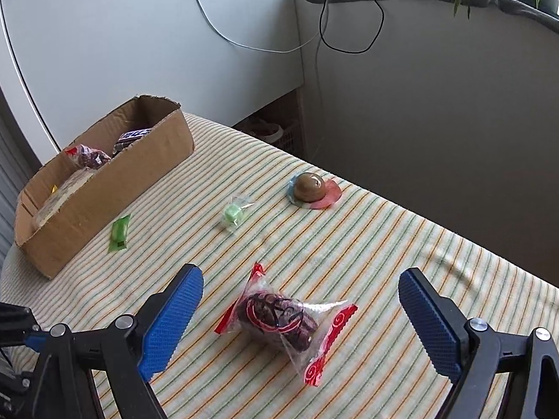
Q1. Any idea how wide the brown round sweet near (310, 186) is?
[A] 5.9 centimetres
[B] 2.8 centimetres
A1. [B] 2.8 centimetres

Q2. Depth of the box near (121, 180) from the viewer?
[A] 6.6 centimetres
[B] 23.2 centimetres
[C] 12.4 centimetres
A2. [B] 23.2 centimetres

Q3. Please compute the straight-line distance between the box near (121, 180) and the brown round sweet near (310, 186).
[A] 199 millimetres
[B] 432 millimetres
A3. [A] 199 millimetres

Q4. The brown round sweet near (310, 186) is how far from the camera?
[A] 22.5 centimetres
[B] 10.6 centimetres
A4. [A] 22.5 centimetres

